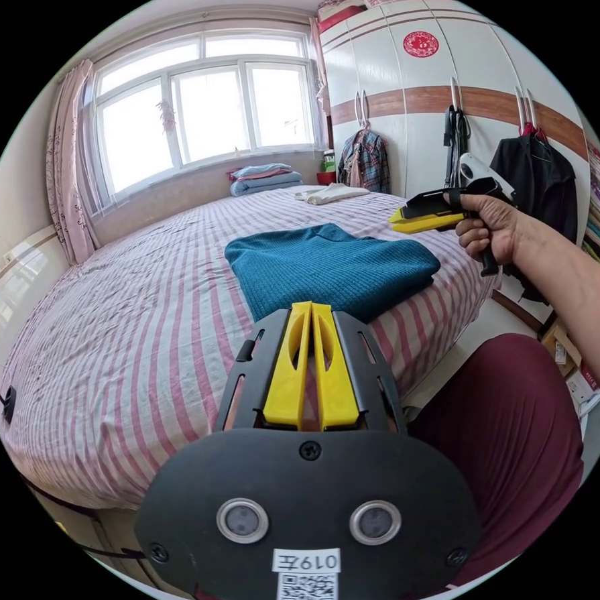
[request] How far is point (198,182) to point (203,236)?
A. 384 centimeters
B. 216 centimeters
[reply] B.
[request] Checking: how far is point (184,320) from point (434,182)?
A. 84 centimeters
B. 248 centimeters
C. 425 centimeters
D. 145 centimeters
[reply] B.
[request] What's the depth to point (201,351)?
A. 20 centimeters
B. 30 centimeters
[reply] B.
